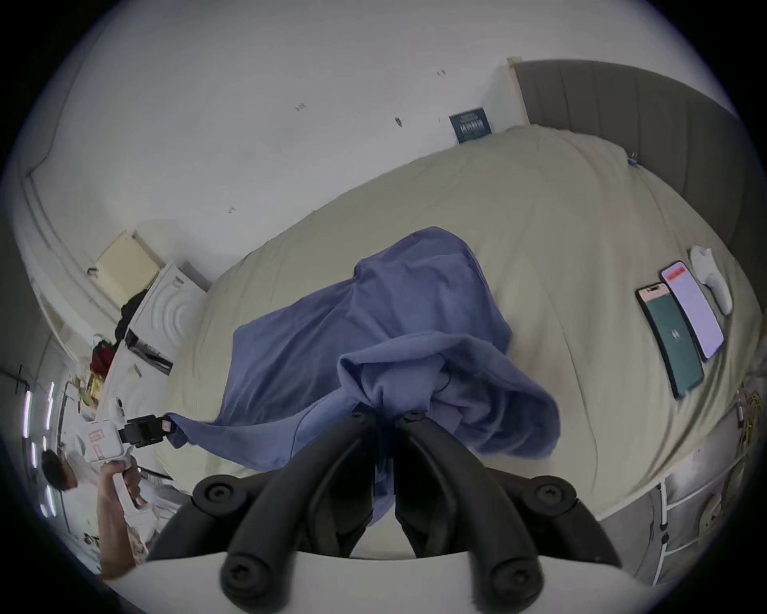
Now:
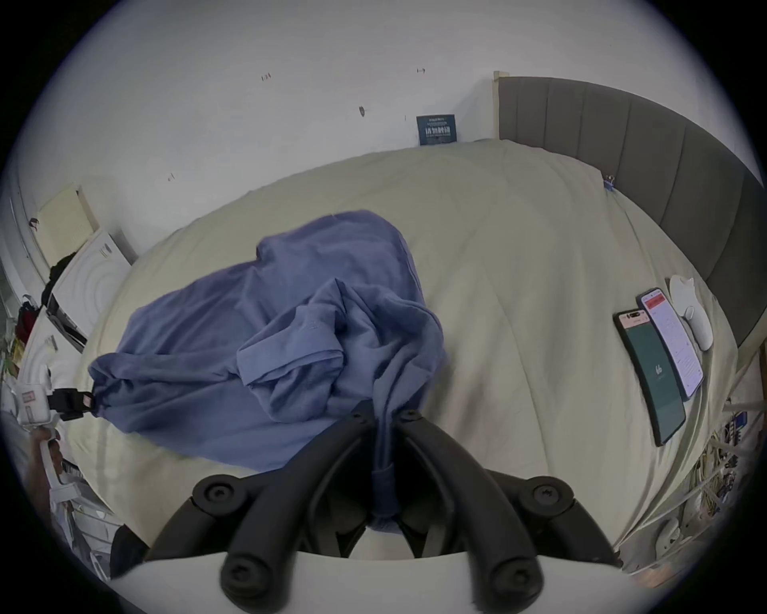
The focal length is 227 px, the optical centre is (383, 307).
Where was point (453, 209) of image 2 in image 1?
[503, 215]
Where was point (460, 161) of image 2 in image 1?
[500, 160]
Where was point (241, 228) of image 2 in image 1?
[323, 249]
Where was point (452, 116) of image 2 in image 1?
[481, 109]
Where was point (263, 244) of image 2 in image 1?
[361, 265]
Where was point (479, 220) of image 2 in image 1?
[524, 222]
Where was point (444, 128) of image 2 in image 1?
[476, 122]
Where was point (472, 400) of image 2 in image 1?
[529, 360]
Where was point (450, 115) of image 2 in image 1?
[479, 109]
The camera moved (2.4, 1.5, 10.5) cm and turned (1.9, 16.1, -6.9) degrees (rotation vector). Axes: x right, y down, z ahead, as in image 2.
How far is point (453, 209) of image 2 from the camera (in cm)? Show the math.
Match in image 1: (503, 215)
Lens distortion: too large to triangulate
Depth ~ 33.6 cm
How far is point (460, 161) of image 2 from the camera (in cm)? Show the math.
Match in image 1: (500, 160)
Lens distortion: too large to triangulate
Depth ~ 50.8 cm
